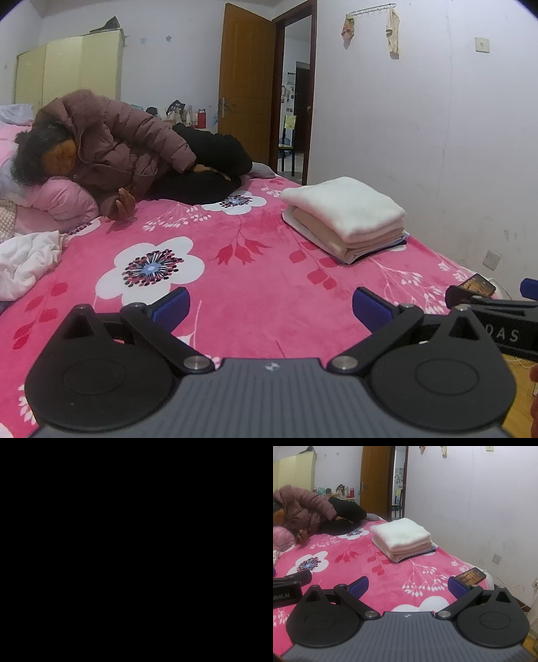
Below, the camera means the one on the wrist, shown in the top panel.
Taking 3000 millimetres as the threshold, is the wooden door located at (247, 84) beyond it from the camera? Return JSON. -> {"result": false}
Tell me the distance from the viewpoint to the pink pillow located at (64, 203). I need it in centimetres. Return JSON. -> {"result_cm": 58}
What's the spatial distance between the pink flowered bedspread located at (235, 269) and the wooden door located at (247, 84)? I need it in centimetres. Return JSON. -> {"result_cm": 226}
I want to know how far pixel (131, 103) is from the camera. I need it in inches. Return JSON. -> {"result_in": 76}
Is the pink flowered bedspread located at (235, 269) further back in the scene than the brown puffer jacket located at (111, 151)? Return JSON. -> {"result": false}
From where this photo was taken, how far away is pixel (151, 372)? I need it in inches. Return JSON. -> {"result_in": 2}
